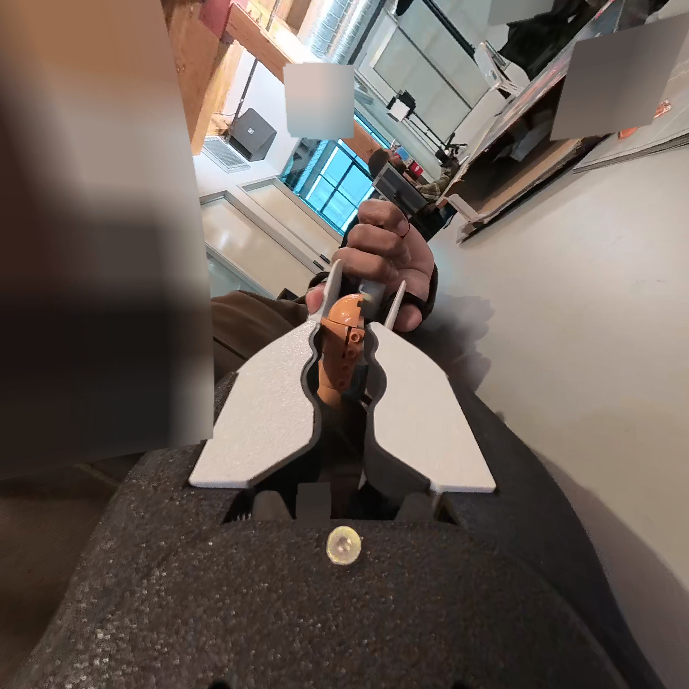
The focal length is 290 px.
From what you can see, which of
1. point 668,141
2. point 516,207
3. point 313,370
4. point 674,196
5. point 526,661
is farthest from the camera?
point 516,207

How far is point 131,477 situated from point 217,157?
4355 mm

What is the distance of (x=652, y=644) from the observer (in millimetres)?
94

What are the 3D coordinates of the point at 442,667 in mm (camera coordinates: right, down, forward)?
(13, 43, 38)

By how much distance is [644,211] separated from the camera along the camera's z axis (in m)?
0.220

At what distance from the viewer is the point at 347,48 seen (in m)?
4.125

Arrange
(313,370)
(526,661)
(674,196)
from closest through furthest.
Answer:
(526,661) → (313,370) → (674,196)

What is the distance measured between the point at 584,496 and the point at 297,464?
145mm

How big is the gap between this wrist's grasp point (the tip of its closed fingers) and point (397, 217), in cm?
13.4

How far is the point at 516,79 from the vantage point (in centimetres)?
269.3

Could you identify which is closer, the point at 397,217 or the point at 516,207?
the point at 397,217

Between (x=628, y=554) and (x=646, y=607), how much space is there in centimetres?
1.6

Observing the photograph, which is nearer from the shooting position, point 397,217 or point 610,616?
point 610,616

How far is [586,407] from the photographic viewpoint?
0.159 m

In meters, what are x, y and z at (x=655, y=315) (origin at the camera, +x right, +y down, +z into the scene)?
(0.174, -0.016, 0.162)

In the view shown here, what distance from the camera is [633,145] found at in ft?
0.902

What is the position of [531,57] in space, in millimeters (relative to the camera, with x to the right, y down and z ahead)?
(1729, -2652, 2676)

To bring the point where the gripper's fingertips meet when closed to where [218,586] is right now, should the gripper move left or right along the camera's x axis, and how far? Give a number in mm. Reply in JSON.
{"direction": "left", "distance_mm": 19}

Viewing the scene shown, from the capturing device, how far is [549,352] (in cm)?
20.6

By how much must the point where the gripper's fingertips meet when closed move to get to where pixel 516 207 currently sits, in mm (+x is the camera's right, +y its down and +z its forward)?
(254, -193, 282)

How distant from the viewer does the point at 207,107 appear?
290.4 centimetres

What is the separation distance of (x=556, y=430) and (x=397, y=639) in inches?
6.65

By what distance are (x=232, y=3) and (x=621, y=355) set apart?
11.885 feet

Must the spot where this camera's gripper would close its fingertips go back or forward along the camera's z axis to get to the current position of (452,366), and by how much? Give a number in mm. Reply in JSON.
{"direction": "forward", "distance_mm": 151}

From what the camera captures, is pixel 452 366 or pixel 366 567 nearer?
pixel 366 567

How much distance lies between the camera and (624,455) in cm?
13.2

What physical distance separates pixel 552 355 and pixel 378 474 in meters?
0.190
